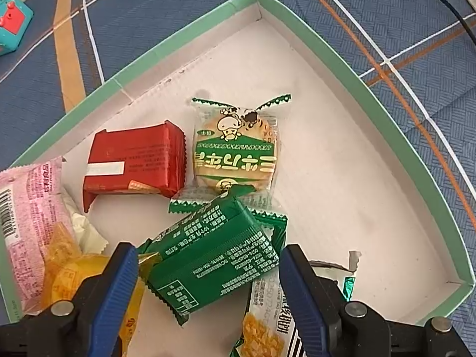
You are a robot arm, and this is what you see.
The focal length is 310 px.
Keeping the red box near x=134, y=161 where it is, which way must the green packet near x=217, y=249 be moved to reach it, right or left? left
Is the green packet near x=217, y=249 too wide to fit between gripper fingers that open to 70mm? no
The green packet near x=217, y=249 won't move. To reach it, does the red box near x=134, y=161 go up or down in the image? down
